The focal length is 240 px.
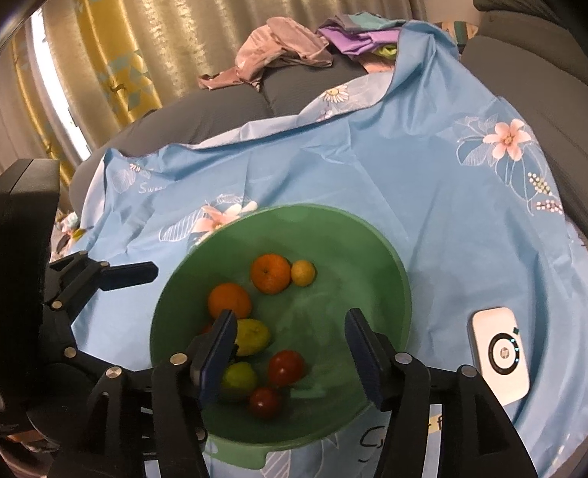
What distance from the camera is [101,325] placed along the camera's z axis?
0.278 meters

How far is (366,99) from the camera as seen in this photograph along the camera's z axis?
1.464 ft

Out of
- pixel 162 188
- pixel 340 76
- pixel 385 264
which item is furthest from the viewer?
pixel 162 188

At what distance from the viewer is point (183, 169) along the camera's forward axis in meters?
0.546

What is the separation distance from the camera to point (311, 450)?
0.128 metres

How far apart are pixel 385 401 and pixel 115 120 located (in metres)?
1.313

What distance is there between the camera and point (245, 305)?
21.9 cm

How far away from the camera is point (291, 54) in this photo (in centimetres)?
45.3

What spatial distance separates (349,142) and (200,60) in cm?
82.1

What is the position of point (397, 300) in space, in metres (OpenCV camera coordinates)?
(0.069, 0.040, 0.141)

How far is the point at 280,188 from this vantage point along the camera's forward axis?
14.34 inches

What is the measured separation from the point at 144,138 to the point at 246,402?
667mm

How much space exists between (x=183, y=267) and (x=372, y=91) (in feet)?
1.692

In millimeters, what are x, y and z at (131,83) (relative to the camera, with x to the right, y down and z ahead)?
(-710, -703, 677)

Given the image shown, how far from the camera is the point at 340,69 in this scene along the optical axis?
485 millimetres

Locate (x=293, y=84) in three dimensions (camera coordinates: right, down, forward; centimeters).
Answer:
(-0.1, -39.2, 50.2)

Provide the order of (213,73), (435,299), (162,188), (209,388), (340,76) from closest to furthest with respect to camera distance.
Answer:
(209,388)
(435,299)
(340,76)
(162,188)
(213,73)

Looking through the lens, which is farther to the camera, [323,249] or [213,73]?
[213,73]

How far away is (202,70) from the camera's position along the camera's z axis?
2.514 feet

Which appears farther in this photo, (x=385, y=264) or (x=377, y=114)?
(x=377, y=114)

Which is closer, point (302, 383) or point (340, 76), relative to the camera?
point (302, 383)

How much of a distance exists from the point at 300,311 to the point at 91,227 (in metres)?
0.788

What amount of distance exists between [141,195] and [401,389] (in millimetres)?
700
